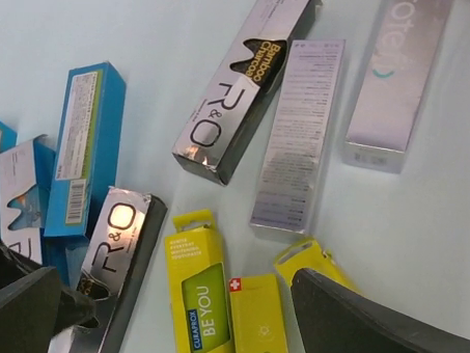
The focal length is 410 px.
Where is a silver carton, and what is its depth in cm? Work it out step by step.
Position in the image: (418, 9)
Endpoints: (370, 61), (426, 78)
Apparent size = √((426 - 370)² + (78 - 61)²) = 59 px
Real size ≈ 4.3 cm
Distance = focal length · real size / apparent size = 410 · 4.3 / 59 = 29.9 cm
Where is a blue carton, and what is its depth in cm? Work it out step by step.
Position in the image: (91, 121)
Endpoints: (59, 147), (117, 155)
Apparent size = √((117 - 59)² + (155 - 147)²) = 59 px
Real size ≈ 5.8 cm
Distance = focal length · real size / apparent size = 410 · 5.8 / 59 = 40.3 cm
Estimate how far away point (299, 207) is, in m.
0.30
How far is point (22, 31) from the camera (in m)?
0.55
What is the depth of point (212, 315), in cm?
31.8
